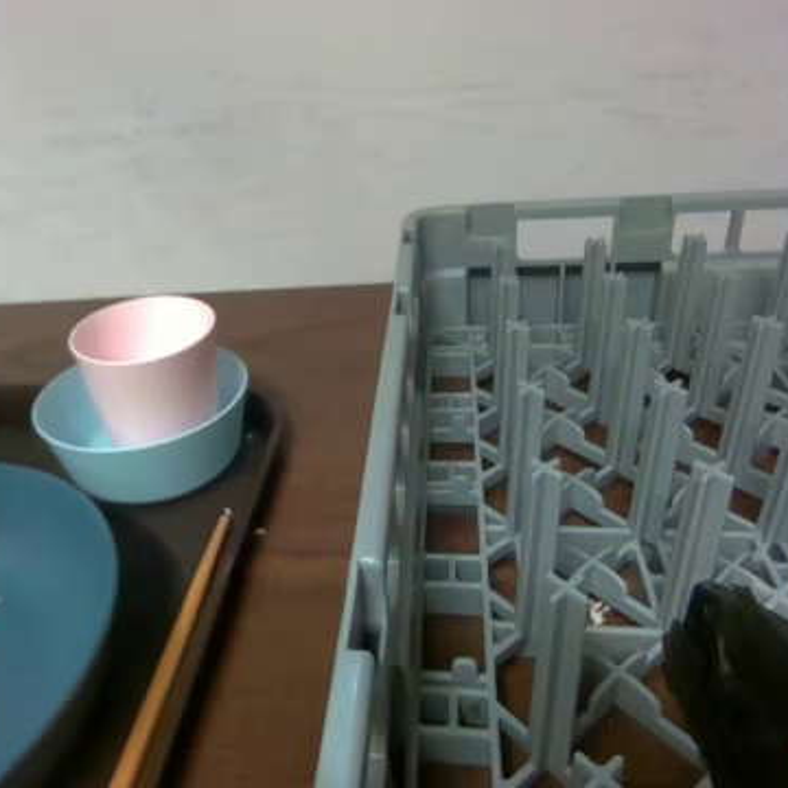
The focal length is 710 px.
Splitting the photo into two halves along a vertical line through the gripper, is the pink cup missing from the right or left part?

right

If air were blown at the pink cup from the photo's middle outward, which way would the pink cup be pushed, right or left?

left

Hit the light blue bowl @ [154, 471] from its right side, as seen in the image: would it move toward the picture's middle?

no

